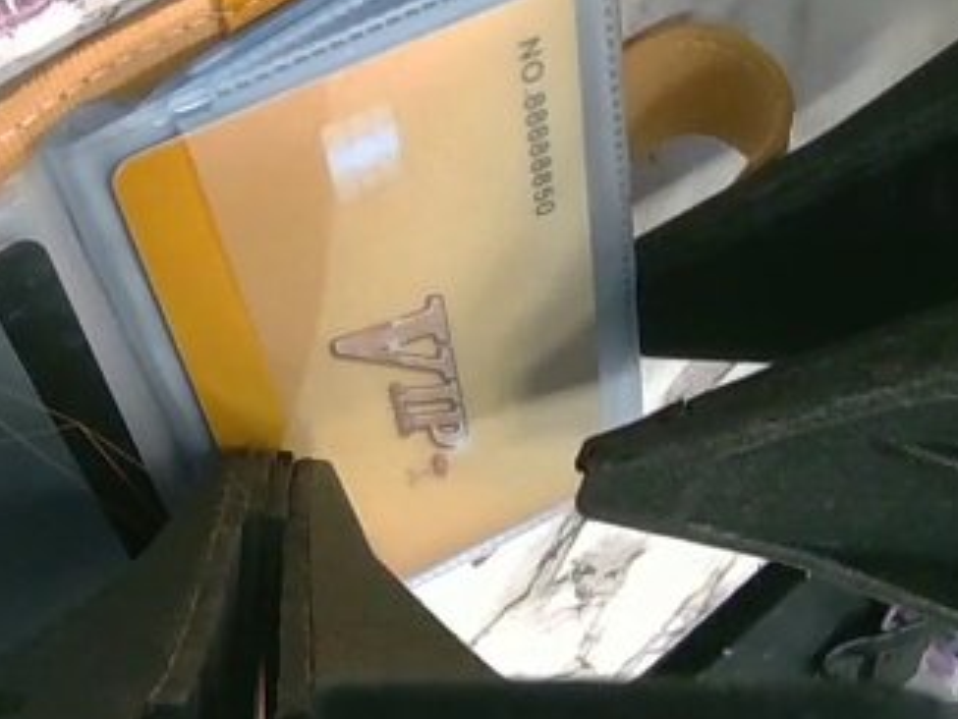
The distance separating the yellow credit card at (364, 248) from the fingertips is 0.034 m.
